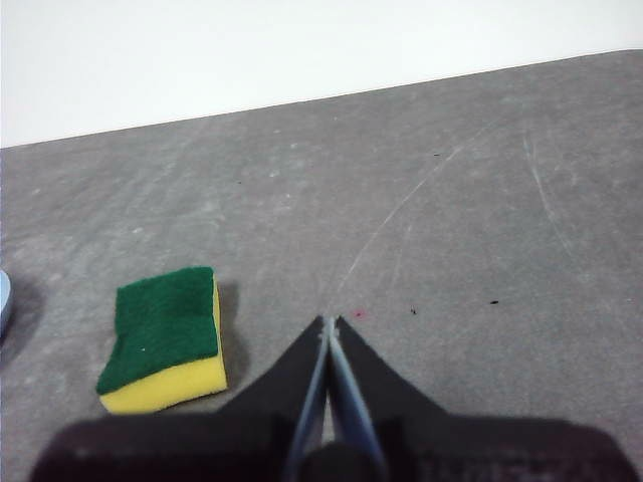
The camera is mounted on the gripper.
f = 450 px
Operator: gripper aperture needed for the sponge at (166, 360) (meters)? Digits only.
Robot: 0.067
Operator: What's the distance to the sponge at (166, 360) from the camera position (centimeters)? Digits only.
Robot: 25.6
